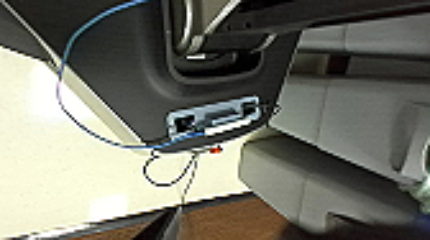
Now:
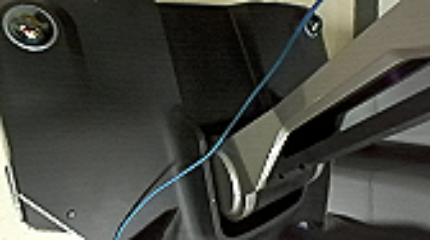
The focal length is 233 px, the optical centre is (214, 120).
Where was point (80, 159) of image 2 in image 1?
out of view
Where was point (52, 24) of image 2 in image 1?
out of view
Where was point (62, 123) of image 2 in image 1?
out of view
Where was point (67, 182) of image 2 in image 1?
out of view
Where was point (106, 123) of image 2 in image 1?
out of view
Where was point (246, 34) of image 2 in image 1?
out of view
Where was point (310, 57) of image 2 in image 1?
out of view
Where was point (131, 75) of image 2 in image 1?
out of view
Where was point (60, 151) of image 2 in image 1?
out of view
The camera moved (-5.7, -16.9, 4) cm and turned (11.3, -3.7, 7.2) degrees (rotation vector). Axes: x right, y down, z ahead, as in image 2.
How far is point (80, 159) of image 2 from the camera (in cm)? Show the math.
Same point in image 1: out of view, so can't triangulate
Depth ≈ 29.8 cm
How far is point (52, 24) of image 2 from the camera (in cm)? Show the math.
Same point in image 1: out of view, so can't triangulate
Depth ≈ 28.7 cm
